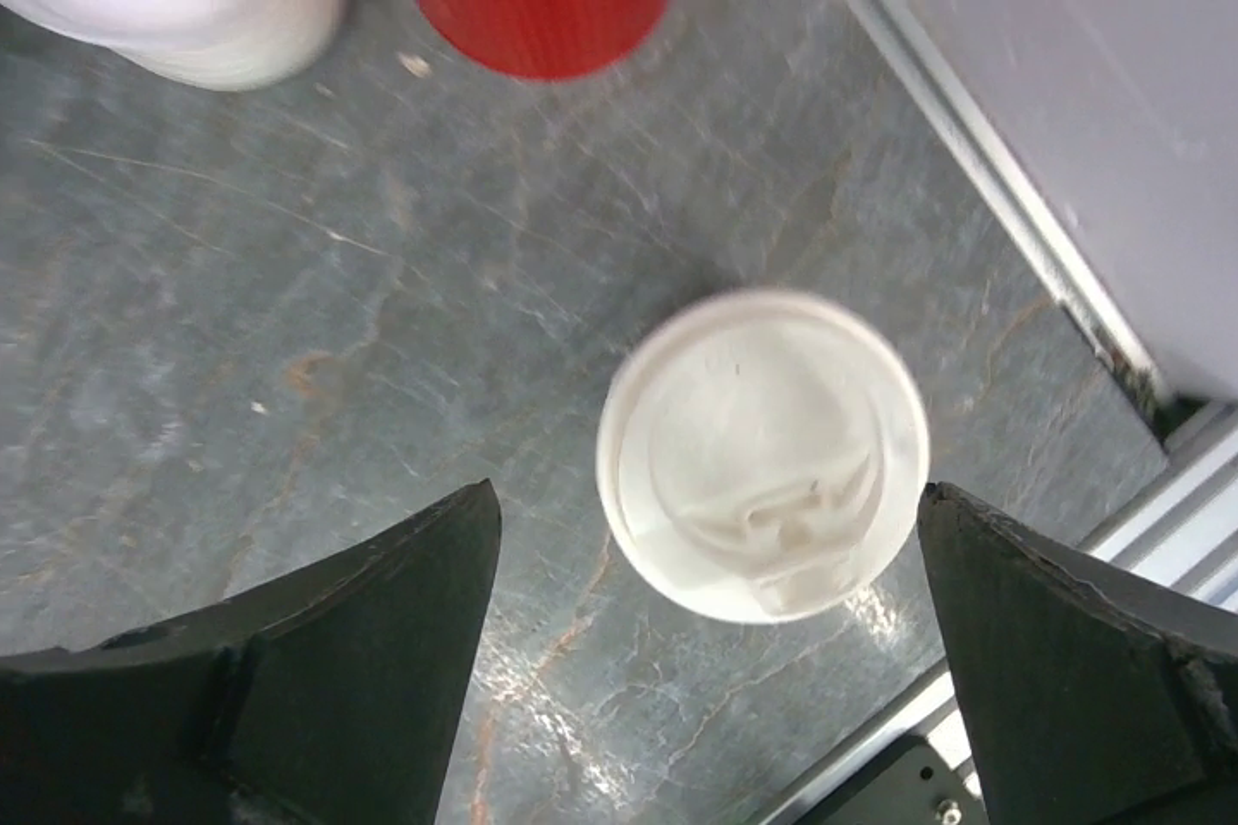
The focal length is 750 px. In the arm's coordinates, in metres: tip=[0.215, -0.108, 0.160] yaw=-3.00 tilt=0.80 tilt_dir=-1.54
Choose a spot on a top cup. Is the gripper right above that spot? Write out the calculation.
Top cup: pixel (762, 430)
Spot straight below the gripper: (691, 467)
Gap right in the image ≈ 0.017 m
Gap up in the image ≈ 0.009 m
Image right, in the arm's axes = (cos(yaw), sin(yaw)) = (cos(-3.00), sin(-3.00)) = (-0.990, -0.141)
Image up, in the arm's axes = (-sin(yaw), cos(yaw)) = (0.141, -0.990)
Move = gap right * image right + gap up * image up = 0.017 * (-0.990, -0.141) + 0.009 * (0.141, -0.990) = (-0.016, -0.011) m
Goal = tip + move = (0.215, -0.108) + (-0.016, -0.011) = (0.199, -0.119) m
Distance to move = sqrt((-0.016)^2 + (-0.011)^2) = 0.019 m
Lined up (within 0.02 m)? 0.019 < 0.02, so yes
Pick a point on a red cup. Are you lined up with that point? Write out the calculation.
Red cup: pixel (533, 38)
Spot straight below the gripper: (691, 467)
Gap right in the image ≈ -0.049 m
Gap up in the image ≈ 0.142 m
Image right, in the arm's axes = (cos(yaw), sin(yaw)) = (cos(-3.00), sin(-3.00)) = (-0.990, -0.141)
Image up, in the arm's axes = (-sin(yaw), cos(yaw)) = (0.141, -0.990)
Move = gap right * image right + gap up * image up = -0.049 * (-0.990, -0.141) + 0.142 * (0.141, -0.990) = (0.069, -0.134) m
Goal = tip + move = (0.215, -0.108) + (0.069, -0.134) = (0.284, -0.242) m
Distance to move = sqrt(0.069^2 + (-0.134)^2) = 0.151 m
Lined up (within 0.02 m)? 0.151 >= 0.02, so no
